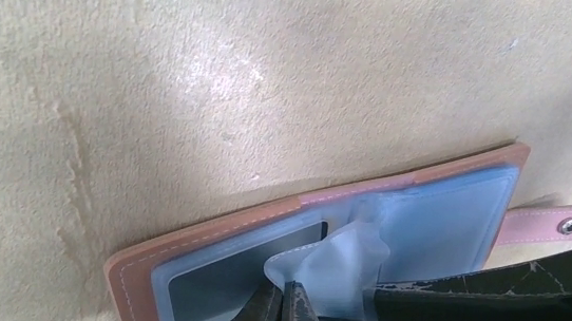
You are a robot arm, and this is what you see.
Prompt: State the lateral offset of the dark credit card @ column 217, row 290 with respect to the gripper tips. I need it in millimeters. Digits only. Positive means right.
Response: -20

